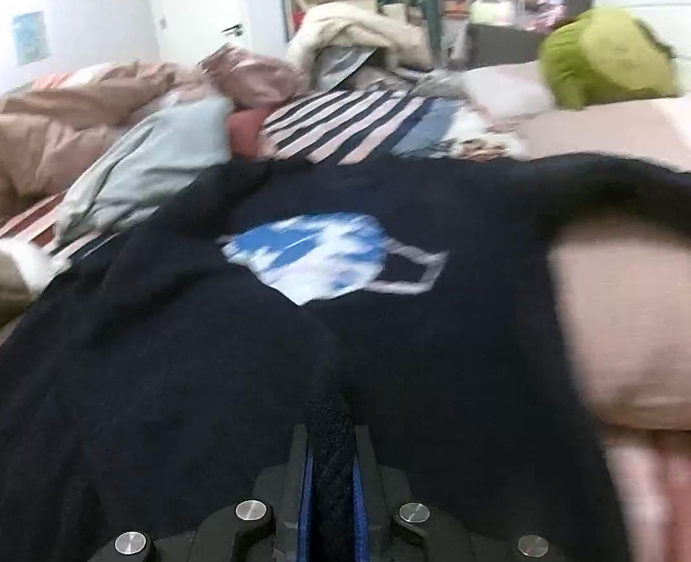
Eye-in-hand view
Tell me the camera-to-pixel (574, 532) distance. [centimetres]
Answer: 9.5 cm
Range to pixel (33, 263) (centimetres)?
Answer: 30.9 cm
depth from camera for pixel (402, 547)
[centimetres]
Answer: 6.5 cm
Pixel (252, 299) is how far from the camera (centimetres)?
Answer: 24.0 cm
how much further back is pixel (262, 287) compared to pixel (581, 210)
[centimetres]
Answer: 5.5 cm
